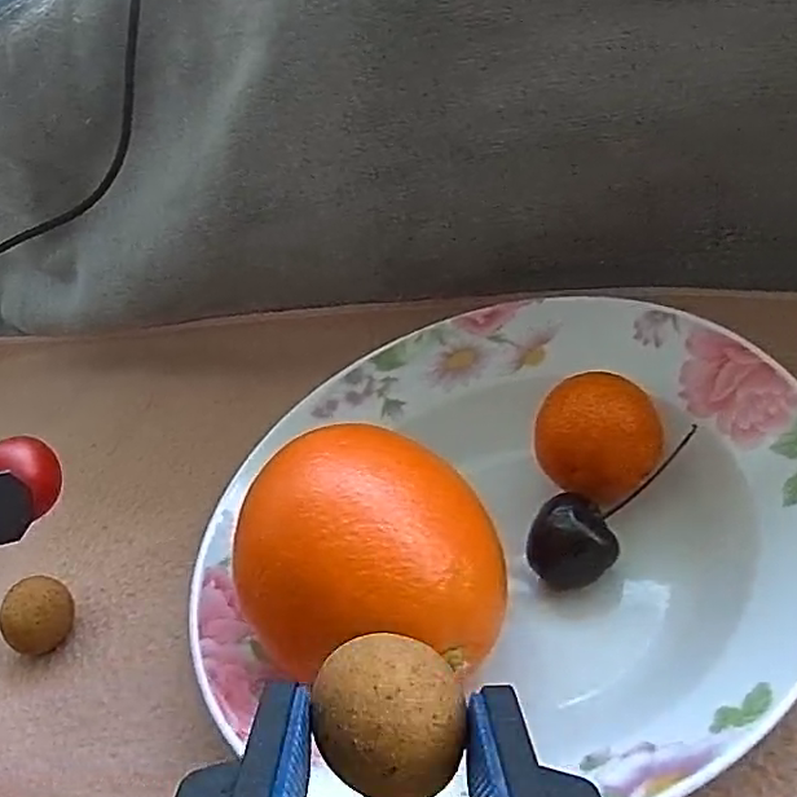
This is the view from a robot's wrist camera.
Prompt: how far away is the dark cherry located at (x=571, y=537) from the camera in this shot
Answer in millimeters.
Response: 204 millimeters or so.

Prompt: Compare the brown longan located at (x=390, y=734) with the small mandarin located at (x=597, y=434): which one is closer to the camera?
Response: The brown longan is the nearer one.

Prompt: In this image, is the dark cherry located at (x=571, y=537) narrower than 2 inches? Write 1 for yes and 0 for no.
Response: 1

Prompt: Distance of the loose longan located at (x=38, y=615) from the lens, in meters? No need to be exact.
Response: Close to 0.26 meters.

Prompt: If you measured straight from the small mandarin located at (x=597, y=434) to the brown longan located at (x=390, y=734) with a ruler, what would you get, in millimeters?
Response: Approximately 124 millimeters.

